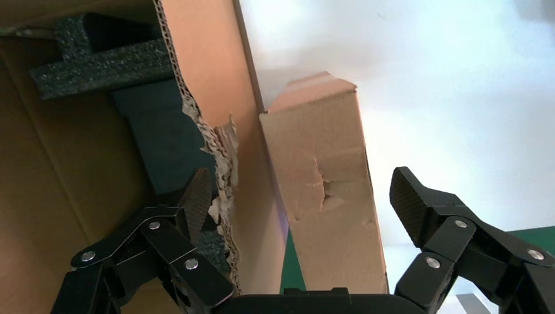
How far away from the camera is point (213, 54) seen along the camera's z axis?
250 mm

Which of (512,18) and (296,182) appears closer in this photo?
(296,182)

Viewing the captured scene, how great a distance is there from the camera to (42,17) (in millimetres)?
331

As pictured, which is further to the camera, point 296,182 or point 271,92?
point 271,92

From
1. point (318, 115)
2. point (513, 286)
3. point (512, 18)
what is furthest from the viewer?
point (512, 18)

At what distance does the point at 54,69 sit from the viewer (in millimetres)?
350

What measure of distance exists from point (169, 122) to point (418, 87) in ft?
1.19

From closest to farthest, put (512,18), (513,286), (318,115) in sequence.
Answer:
(513,286), (318,115), (512,18)

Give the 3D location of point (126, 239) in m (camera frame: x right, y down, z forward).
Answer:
(-0.055, 0.028, 0.102)

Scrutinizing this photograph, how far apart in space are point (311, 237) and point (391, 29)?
29.1cm

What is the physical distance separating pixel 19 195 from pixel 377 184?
461 mm

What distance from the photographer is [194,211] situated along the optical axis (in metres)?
0.13

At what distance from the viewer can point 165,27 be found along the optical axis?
0.17 m

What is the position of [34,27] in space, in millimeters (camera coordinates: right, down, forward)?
(-303, -165, 351)

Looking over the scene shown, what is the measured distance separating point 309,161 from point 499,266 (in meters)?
0.09

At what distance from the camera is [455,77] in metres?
0.35

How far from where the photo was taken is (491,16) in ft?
1.07

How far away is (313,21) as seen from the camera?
350mm

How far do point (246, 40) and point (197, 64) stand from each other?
18.0 cm

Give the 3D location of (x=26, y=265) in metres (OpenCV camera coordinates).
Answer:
(-0.304, 0.126, 0.341)

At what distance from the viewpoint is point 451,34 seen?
1.109 ft

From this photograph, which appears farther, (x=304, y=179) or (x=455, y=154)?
(x=455, y=154)

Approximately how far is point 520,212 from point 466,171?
10.1 cm
